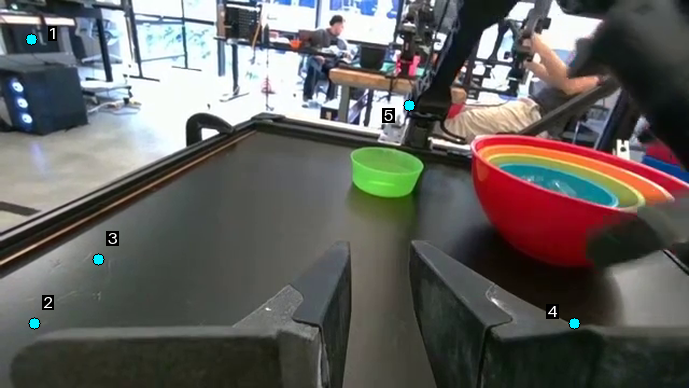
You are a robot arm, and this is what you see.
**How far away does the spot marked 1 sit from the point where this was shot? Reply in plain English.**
Around 288.5 centimeters.

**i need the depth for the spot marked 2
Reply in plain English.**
Depth: 24.9 centimeters.

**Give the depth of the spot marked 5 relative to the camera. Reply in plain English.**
Roughly 68.9 centimeters from the viewpoint.

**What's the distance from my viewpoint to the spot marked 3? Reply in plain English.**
Roughly 32.5 centimeters from the viewpoint.

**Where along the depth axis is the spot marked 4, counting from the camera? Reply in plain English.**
Maybe 31.9 centimeters.

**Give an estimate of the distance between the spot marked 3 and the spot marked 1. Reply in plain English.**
Roughly 376.5 centimeters.

